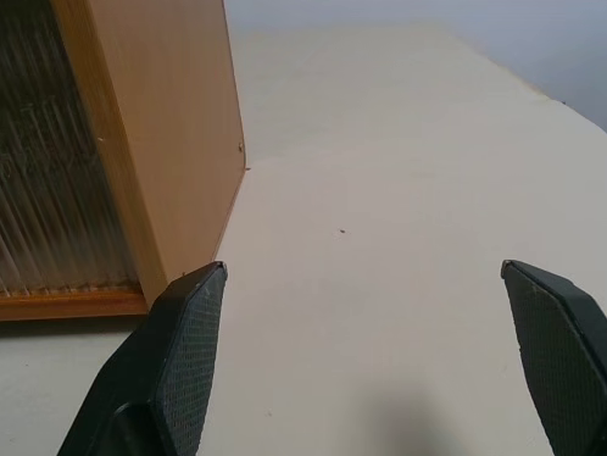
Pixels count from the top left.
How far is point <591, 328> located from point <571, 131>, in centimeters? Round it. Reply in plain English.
31 cm or so.
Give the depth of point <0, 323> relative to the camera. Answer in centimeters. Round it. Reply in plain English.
Roughly 20 cm.
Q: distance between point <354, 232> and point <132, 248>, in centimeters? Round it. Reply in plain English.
Estimated: 11 cm.
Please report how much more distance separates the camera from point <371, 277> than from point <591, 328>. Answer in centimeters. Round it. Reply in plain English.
13 cm, approximately.
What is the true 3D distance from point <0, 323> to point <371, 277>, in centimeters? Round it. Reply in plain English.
I'd say 15 cm.
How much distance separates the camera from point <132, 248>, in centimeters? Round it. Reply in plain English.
16 cm or so.
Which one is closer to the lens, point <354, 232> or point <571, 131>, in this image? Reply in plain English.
Point <354, 232> is closer to the camera.
